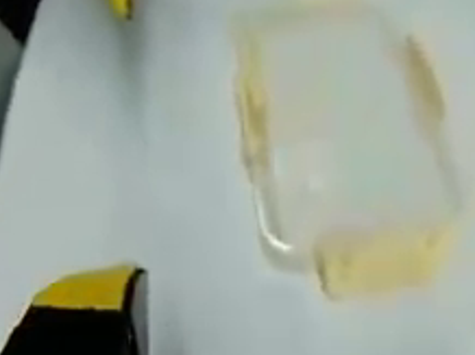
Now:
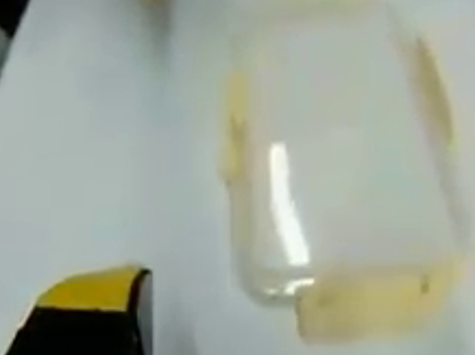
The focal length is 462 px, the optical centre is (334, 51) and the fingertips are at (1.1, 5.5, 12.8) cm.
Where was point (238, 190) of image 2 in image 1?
[259, 169]
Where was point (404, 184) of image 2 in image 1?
[405, 162]
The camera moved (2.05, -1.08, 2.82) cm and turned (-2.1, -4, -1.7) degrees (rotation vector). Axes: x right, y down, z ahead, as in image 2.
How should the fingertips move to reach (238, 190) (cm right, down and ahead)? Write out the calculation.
In image 1: (259, 169)
Lens distortion: small
With the camera's turn undone = (259, 169) rotated by (2.1, 4, 1.7) degrees = (289, 148)
Shift in x = 289 − 238 = 51 px
Pixels from centre = 289 − 334 = -45 px
Depth = (focal length × move right − pixels from centre × move ahead) / shift = (462 × 2.05 − (-45) × 2.82) / 51 = (947.1 − (-126.9)) / 51 = 1074 / 51 = 21.1 cm
Right of the camera ≈ -4.6 cm
Down from the camera ≈ 6.6 cm
From the fingertips = (right, down, depth) − fingertips = (-4.6, 6.6, 21.1) − (1.1, 5.5, 12.8) = (-5.7, 1.1, 8.3) cm
Between the fingers? no
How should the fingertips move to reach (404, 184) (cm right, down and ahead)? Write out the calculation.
In image 1: (405, 162)
Lens distortion: small
With the camera's turn undone = (405, 162) rotated by (2.1, 4, 1.7) degrees = (435, 148)
Shift in y = 148 − 184 = -36 px
Pixels from centre = 148 − 51 = 97 px
Depth = (focal length × move down − pixels from centre × move ahead) / shift = (462 × (-1.08) − 97 × 2.82) / (-36) = (-498.96 − 273.54) / (-36) = -772.5 / (-36) = 21.5 cm
Right of the camera ≈ 3.4 cm
Down from the camera ≈ 6.4 cm
From the fingertips = (right, down, depth) − fingertips = (3.4, 6.4, 21.5) − (1.1, 5.5, 12.8) = (2.3, 0.9, 8.7) cm
Between the fingers? no
